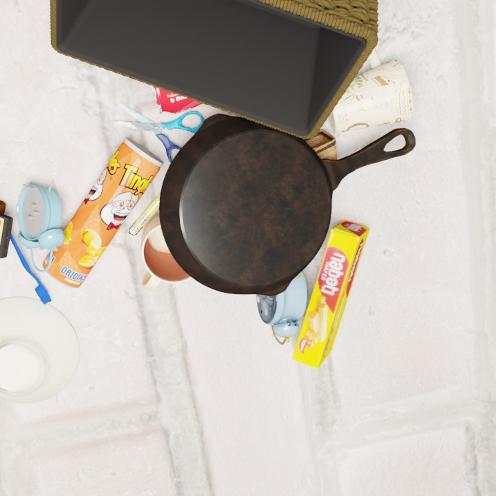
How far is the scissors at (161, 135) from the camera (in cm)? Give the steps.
Edge pixels: (120, 104), (181, 148)
Actual span parallel to the image plane ≈ 10.2 cm
Apparent span = √((181 − 120)² + (148 − 104)²) = 75 px
Focal length ≈ 630 px
Distance from the camera = focal length × actual span ÷ apparent span = 630 × 10.2 ÷ 75 = 85.7 cm
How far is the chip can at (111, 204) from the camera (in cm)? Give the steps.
Edge pixels: (144, 151), (57, 279)
Actual span parallel to the image plane ≈ 21.2 cm
Apparent span = √((144 − 57)² + (279 − 151)²) = 155 px
Distance from the camera = focal length × actual span ÷ apparent span = 630 × 21.2 ÷ 155 = 86.2 cm
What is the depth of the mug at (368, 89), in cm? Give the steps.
Edge pixels: (330, 114), (413, 113)
Actual span parallel to the image plane ≈ 11.0 cm
Apparent span = √((413 − 330)² + (114 − 113)²) = 83 px
Distance from the camera = focal length × actual span ÷ apparent span = 630 × 11.0 ÷ 83 = 83.5 cm
